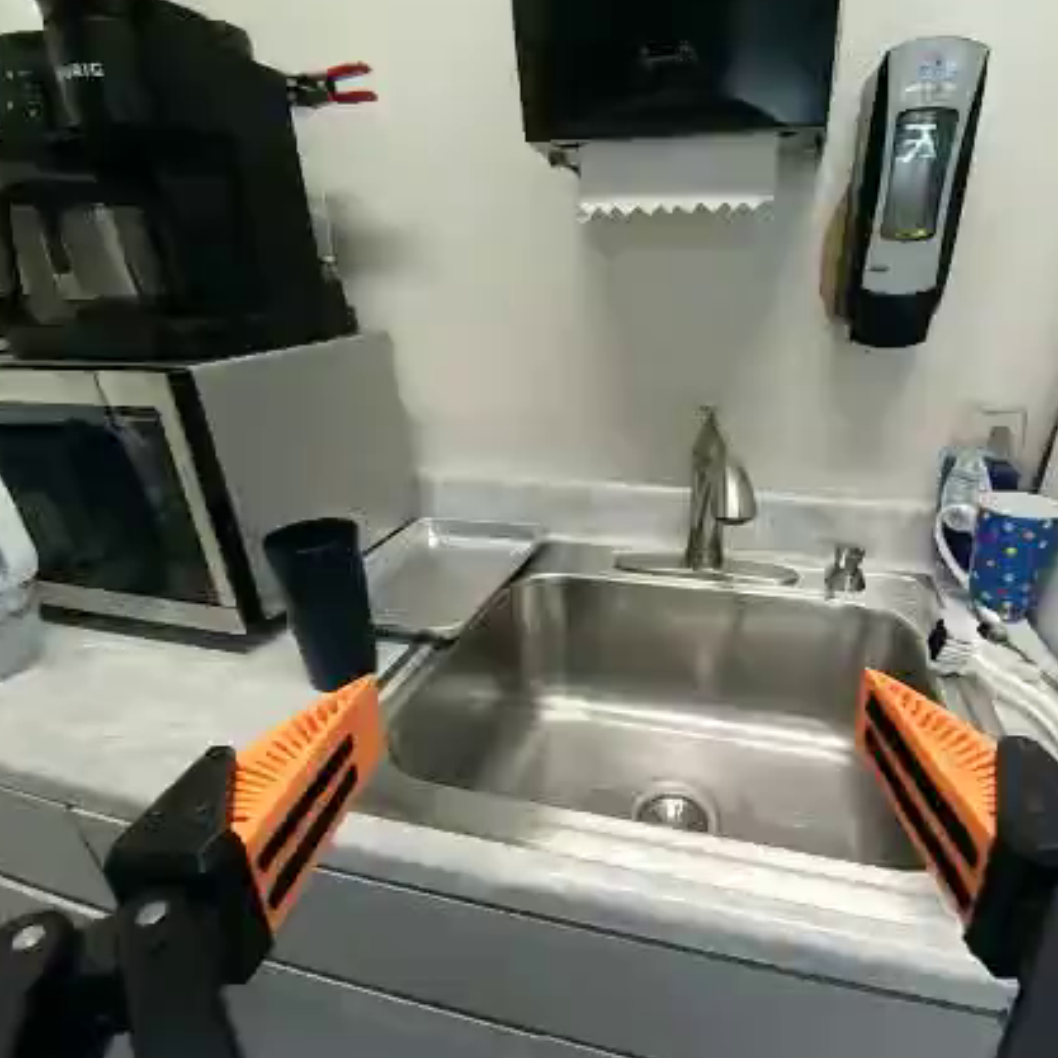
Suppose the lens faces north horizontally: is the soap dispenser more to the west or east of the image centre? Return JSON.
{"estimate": "east"}
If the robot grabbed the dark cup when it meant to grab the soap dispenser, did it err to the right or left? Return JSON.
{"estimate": "left"}
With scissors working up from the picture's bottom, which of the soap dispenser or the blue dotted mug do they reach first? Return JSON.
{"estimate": "the blue dotted mug"}
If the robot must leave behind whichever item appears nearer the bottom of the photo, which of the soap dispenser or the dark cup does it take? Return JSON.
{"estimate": "the soap dispenser"}
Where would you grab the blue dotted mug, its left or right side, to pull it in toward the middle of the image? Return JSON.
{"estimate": "left"}
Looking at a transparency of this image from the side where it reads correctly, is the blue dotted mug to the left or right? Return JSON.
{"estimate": "right"}
